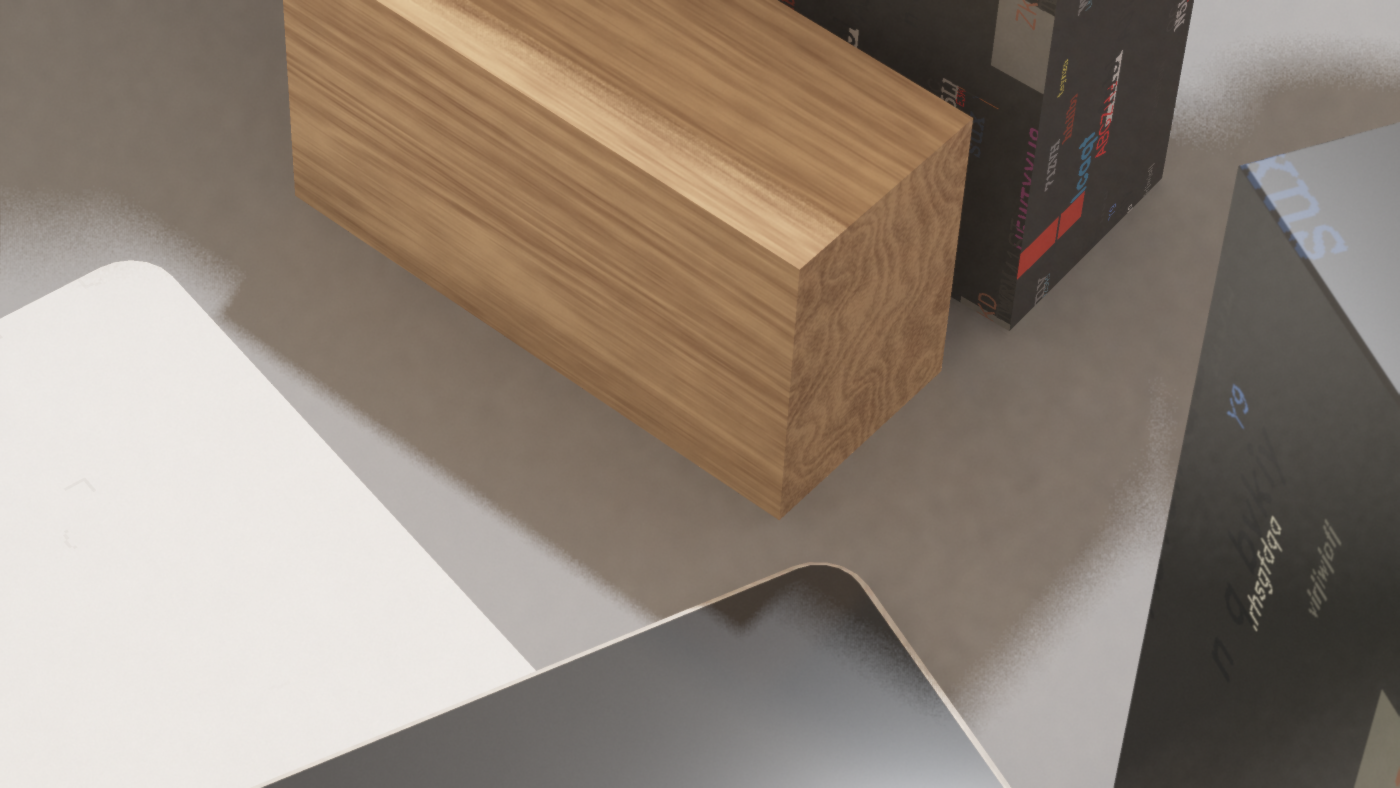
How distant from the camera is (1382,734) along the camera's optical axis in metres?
0.572

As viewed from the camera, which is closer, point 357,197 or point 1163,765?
point 1163,765

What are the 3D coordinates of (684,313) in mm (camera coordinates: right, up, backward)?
(-3, 16, -763)

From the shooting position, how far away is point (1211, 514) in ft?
2.006

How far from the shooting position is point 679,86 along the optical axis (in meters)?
0.758

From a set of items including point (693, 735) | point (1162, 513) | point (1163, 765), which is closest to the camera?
point (1163, 765)

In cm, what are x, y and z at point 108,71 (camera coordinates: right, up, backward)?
(-13.0, 7.1, -86.0)

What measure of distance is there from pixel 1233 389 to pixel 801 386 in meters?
0.178

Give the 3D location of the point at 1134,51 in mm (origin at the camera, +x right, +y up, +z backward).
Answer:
(88, 70, -795)

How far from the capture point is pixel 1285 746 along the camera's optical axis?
0.608 m

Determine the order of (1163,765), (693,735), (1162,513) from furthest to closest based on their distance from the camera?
(1162,513) → (693,735) → (1163,765)

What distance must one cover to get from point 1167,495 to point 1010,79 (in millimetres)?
92

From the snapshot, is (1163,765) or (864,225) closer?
(1163,765)

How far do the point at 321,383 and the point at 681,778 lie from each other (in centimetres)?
12.7

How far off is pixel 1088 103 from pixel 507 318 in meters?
0.127

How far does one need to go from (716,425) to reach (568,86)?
75 mm

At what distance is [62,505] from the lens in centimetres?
78.0

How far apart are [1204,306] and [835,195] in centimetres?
11.9

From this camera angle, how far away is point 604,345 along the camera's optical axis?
31.07 inches

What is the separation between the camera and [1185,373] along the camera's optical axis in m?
0.813

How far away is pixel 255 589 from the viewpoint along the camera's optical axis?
2.519 feet

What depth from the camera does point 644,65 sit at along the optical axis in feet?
2.497
